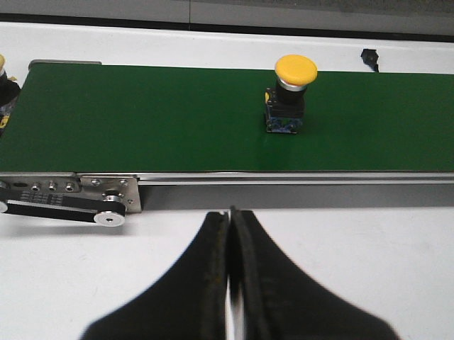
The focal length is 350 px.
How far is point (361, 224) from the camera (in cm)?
38.0
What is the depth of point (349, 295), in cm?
33.3
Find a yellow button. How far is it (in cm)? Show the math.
Location: (296, 70)
Edges: (275, 66), (316, 73)
Size in the image = √((316 − 275)² + (73 − 66)²) = 42 px
True size ≈ 3.7 cm
Distance from the camera = focal length × true size ÷ size in the image = 350 × 3.7 ÷ 42 = 30.8 cm
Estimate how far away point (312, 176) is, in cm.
33.4
